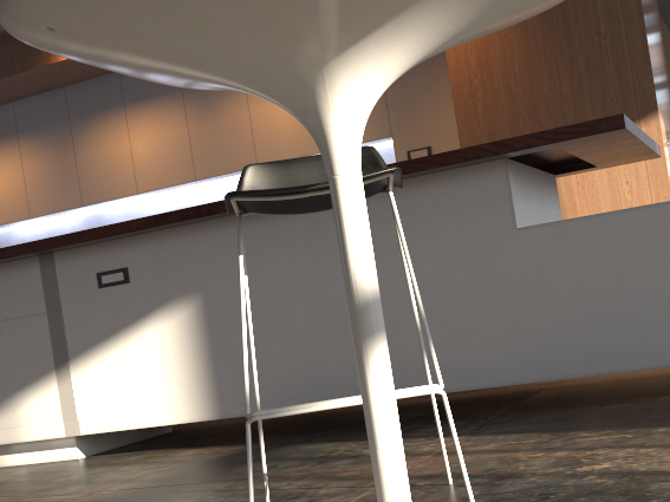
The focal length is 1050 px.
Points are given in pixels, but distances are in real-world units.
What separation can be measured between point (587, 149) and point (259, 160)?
140 inches

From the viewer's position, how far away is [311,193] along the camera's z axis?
213 centimetres

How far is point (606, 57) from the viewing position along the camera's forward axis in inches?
224

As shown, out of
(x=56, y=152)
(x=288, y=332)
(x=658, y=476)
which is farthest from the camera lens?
(x=56, y=152)

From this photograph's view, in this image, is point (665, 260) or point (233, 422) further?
point (233, 422)

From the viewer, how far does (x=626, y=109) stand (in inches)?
222

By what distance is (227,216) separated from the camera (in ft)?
13.7

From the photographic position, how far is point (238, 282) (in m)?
4.17

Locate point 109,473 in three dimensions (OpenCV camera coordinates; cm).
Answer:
(-84, 82, 382)

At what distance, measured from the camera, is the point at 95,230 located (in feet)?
14.1

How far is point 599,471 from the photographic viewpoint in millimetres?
2375

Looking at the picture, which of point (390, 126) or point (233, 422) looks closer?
point (233, 422)

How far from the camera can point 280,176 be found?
8.11 feet

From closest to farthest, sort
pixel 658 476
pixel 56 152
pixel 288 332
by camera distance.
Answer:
pixel 658 476 < pixel 288 332 < pixel 56 152

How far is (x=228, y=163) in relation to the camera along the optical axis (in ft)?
23.6

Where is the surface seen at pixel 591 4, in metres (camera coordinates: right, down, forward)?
(1.36, -1.31, 5.72)

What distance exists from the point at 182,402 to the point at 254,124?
321 centimetres

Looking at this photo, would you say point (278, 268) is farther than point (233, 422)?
No

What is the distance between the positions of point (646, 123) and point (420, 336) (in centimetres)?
360

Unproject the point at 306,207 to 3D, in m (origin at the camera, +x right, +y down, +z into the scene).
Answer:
(-0.06, -0.09, 2.29)

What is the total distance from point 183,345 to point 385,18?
299 centimetres

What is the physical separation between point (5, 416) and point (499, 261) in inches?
92.3

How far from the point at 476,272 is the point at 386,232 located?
37 centimetres
